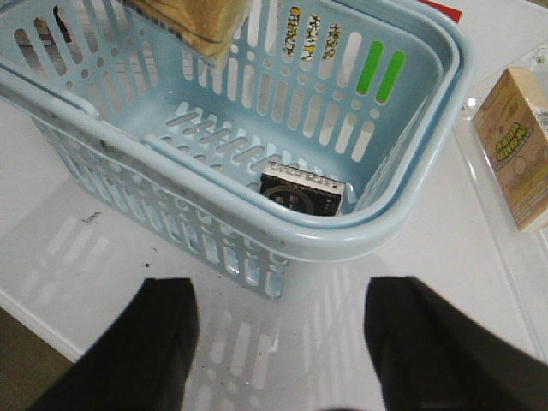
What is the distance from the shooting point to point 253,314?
1.195 feet

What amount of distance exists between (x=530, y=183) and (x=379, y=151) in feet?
0.497

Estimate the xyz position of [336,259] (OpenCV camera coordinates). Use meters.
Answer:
(0.032, 0.031, 0.208)

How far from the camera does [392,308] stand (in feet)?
0.318

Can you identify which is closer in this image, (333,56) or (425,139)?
(425,139)

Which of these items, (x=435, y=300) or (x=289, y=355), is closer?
(x=435, y=300)

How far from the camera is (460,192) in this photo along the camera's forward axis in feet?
1.510

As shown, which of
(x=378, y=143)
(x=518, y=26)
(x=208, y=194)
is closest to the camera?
(x=208, y=194)

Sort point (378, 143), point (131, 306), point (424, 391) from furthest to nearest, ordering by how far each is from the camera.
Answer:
point (378, 143) → point (131, 306) → point (424, 391)

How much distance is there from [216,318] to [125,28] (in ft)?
0.917

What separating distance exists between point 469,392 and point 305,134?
1.264 ft

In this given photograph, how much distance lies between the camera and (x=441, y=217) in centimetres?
44.0

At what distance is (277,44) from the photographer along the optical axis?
0.387m

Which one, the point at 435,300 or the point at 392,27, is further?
the point at 392,27

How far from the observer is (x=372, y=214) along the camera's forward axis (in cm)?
20.8

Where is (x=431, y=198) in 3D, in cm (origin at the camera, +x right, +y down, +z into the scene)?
(17.2, 0.3, 45.3)

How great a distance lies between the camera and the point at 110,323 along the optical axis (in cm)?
35.0

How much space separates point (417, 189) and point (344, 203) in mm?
209

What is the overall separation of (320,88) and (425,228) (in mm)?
176

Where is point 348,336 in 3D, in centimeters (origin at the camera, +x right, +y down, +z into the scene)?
(6.6, 12.1, 36.2)

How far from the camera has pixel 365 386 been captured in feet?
1.117

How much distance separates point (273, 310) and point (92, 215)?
0.194 meters

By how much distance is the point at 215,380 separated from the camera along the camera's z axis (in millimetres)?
333
